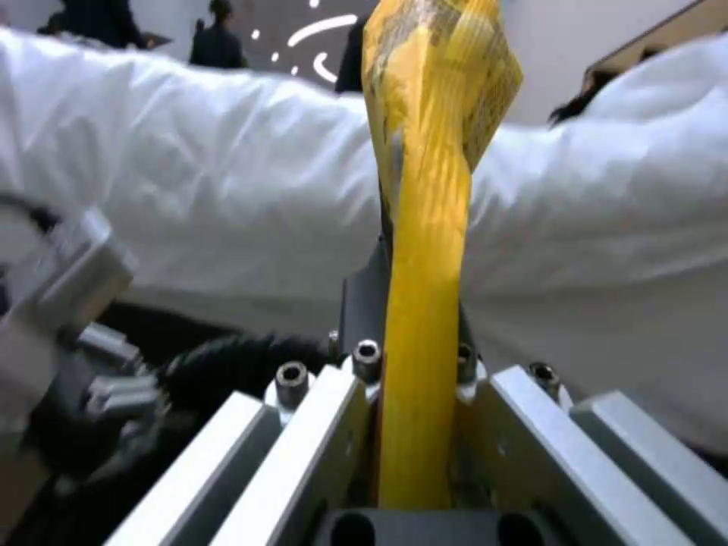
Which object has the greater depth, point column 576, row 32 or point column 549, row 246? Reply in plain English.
Point column 576, row 32 sits farther back.
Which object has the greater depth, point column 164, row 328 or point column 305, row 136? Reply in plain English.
Point column 164, row 328 sits farther back.
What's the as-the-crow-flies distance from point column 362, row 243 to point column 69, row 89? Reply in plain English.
Roughly 349 millimetres in a straight line.
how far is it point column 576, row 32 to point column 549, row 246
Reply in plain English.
About 1900 millimetres.
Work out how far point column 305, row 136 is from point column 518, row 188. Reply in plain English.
Around 221 millimetres.
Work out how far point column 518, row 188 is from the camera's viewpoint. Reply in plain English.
Looks like 358 millimetres.
